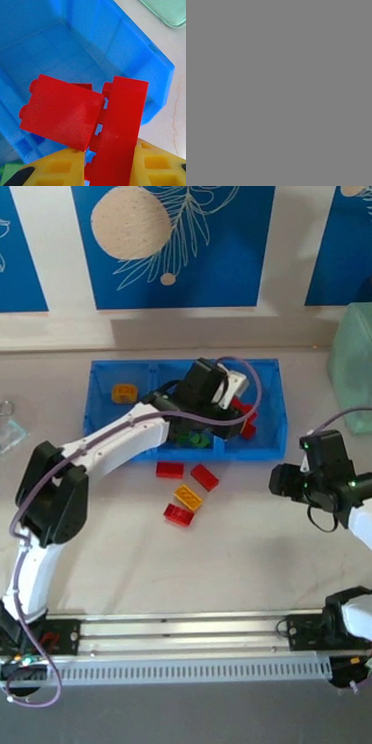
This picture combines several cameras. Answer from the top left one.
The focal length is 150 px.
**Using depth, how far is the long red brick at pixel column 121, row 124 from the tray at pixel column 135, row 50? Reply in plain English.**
roughly 12.0 cm

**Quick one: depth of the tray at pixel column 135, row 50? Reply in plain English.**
17.3 cm from the camera.

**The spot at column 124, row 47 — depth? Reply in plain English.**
I'd estimate 18.6 cm.

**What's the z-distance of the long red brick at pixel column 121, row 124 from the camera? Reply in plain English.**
It's 7.8 cm away.

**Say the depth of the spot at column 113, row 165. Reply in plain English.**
I'd estimate 7.5 cm.

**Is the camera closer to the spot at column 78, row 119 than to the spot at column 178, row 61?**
yes

